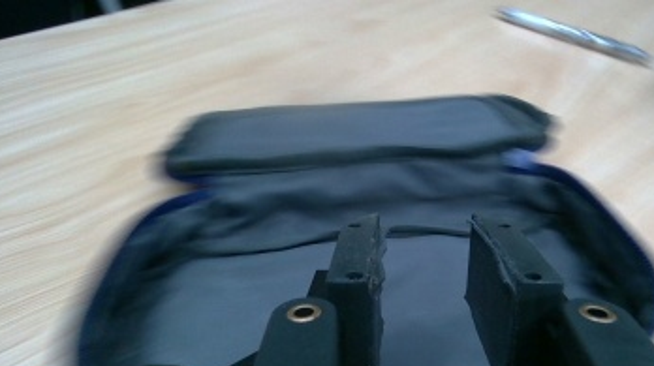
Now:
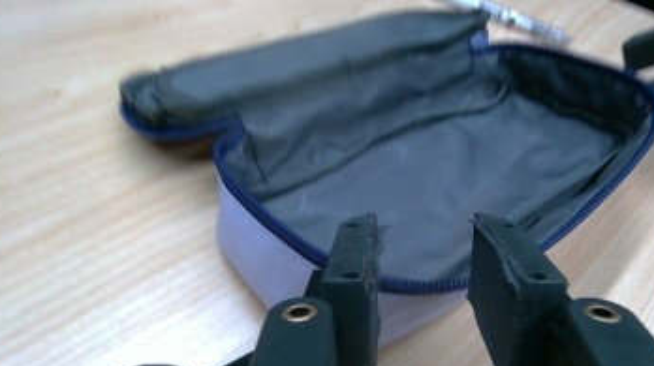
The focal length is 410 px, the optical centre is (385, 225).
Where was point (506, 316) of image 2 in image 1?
on the gripper
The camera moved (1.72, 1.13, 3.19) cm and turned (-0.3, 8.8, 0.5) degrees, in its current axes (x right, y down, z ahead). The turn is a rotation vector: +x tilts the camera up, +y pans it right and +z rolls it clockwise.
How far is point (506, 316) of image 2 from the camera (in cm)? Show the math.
Match in image 1: it moves with the camera, so can't triangulate
Estimated depth ≈ 7.9 cm
